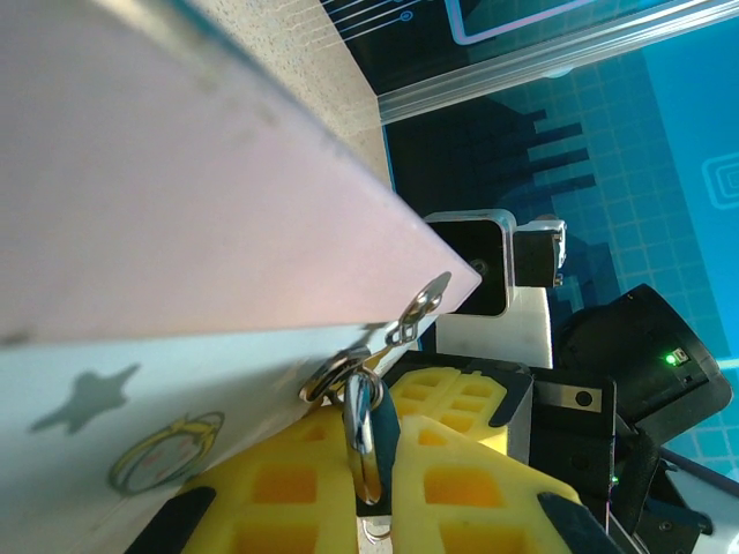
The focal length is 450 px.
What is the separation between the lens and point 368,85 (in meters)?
0.696

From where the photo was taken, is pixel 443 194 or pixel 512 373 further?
pixel 443 194

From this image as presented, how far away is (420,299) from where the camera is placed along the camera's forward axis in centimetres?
9.7

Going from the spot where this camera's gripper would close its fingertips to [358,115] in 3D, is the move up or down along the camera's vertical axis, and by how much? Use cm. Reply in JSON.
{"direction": "up", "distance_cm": 24.6}

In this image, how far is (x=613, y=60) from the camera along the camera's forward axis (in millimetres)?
689

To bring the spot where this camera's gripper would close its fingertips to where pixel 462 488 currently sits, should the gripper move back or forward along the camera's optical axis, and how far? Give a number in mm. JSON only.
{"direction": "back", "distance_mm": 24}

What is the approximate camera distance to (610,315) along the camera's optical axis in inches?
9.27

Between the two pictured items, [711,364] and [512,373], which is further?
[711,364]

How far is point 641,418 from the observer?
224 mm

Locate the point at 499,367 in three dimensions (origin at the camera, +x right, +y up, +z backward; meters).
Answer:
(0.049, -0.034, -0.168)

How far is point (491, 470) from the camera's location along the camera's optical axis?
0.068 metres

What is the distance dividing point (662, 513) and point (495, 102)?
2.154 ft

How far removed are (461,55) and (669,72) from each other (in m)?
0.308

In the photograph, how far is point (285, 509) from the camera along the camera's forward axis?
0.059 meters

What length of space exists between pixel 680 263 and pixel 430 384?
629 millimetres

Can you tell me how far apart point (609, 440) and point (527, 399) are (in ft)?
0.150

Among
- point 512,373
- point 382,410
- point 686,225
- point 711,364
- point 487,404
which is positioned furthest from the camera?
point 686,225

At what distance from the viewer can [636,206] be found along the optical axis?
0.654 m

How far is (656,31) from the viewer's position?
25.65 inches

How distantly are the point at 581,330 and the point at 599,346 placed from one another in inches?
0.51

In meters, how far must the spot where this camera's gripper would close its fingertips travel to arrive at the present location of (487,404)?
0.062

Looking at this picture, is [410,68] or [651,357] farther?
[410,68]

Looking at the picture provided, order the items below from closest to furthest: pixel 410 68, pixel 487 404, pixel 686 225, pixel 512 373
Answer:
pixel 487 404
pixel 512 373
pixel 686 225
pixel 410 68

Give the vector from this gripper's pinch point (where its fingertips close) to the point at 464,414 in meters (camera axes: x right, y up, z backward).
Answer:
(0.028, -0.008, -0.044)

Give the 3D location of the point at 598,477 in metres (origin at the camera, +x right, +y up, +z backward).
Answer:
(0.084, -0.073, -0.162)

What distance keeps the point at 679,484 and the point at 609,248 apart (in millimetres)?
463

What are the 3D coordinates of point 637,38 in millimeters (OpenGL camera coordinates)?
(401, 355, -663)
